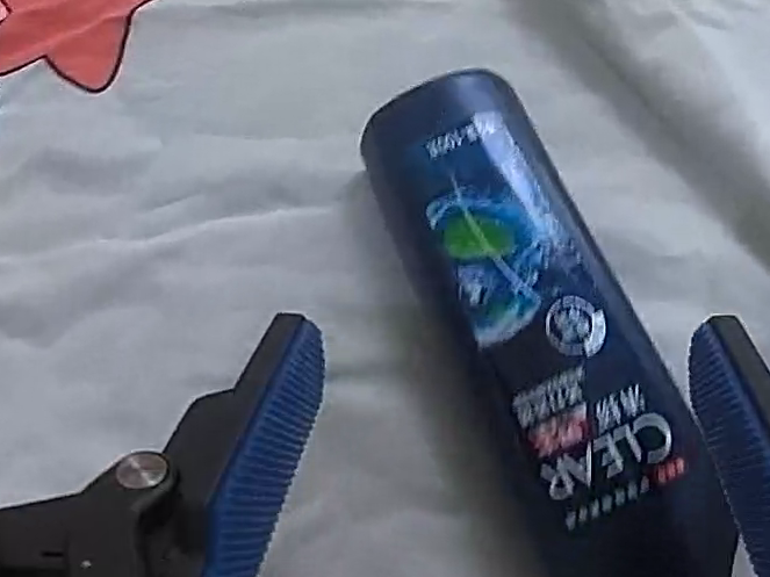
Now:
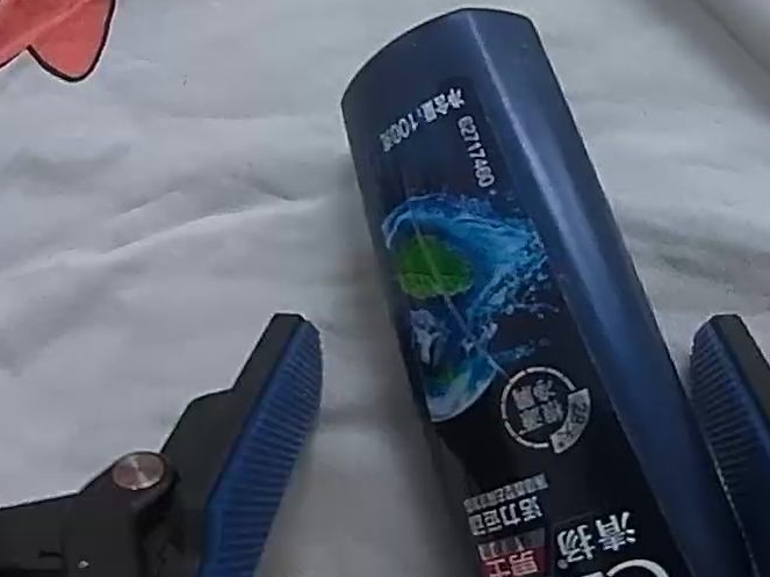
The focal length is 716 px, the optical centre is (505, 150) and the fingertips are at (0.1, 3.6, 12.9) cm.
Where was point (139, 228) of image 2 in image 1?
[169, 222]
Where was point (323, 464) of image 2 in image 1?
[340, 411]
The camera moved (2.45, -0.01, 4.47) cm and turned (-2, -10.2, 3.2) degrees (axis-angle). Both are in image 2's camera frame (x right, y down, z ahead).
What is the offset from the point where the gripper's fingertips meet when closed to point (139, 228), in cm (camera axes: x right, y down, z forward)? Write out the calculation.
Match in image 1: (169, 222)
Lens distortion: large, but it mostly cancels out here
With the camera's turn undone = (169, 222) rotated by (2, 10.2, -3.2) degrees = (318, 207)
Disparity in x = 318 - 139 = 179 px
Pixels from centre = 318 - 505 = -187 px
Depth = (focal length * move right - pixels from centre * move ahead) / disparity = (716 * 2.45 - (-187) * 4.47) / 179 = (1754.2 - (-835.89)) / 179 = 2590.09 / 179 = 14.5 cm
Right of the camera ~ -8.2 cm
Down from the camera ~ 1.7 cm
From the fingertips = (right, down, depth) - fingertips = (-8.2, 1.7, 14.5) - (0.1, 3.6, 12.9) = (-8.3, -1.9, 1.6) cm
If I closed now, would that point be between the fingertips? no
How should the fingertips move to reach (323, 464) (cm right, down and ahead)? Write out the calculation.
Match in image 1: (340, 411)
Lens distortion: large, but it mostly cancels out here
With the camera's turn undone = (340, 411) rotated by (2, 10.2, -3.2) degrees = (485, 382)
Disparity in x = 485 - 323 = 162 px
Pixels from centre = 485 - 505 = -20 px
Depth = (focal length * move right - pixels from centre * move ahead) / disparity = (716 * 2.45 - (-20) * 4.47) / 162 = (1754.2 - (-89.4)) / 162 = 1843.6 / 162 = 11.4 cm
Right of the camera ~ -3.2 cm
Down from the camera ~ 5.5 cm
From the fingertips = (right, down, depth) - fingertips = (-3.2, 5.5, 11.4) - (0.1, 3.6, 12.9) = (-3.3, 1.9, -1.5) cm
If I closed now, would that point be between the fingertips? maybe
